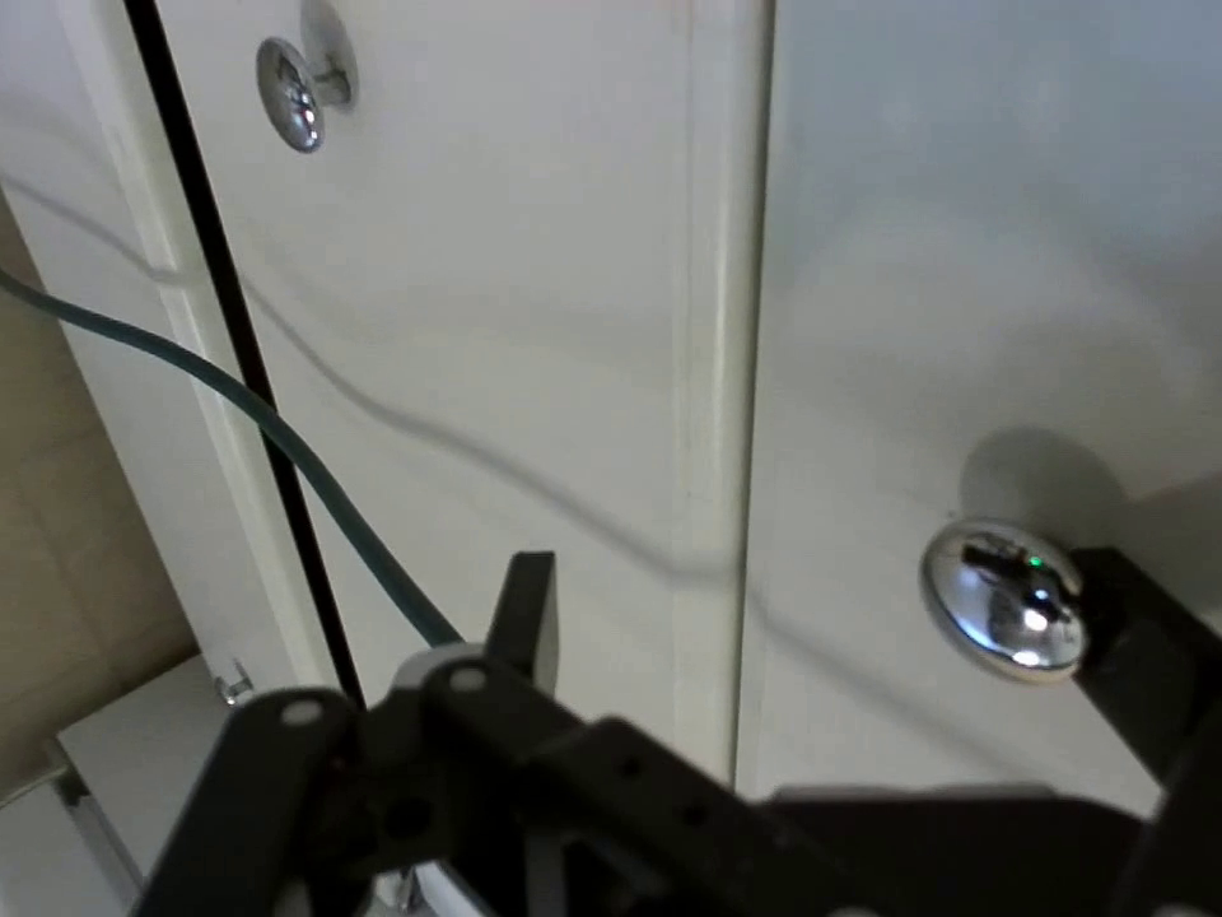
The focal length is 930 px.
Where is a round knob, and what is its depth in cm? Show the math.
Pixel: (1002, 583)
Edge pixels: (923, 557), (1086, 638)
Size in pixels = √((1086 − 923)² + (638 − 557)²) = 182 px
Physical size ≈ 3.1 cm
Distance = focal length × physical size ÷ size in pixels = 930 × 3.1 ÷ 182 = 15.8 cm
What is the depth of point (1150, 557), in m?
0.159
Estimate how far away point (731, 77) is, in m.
0.175
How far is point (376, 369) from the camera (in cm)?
33.4
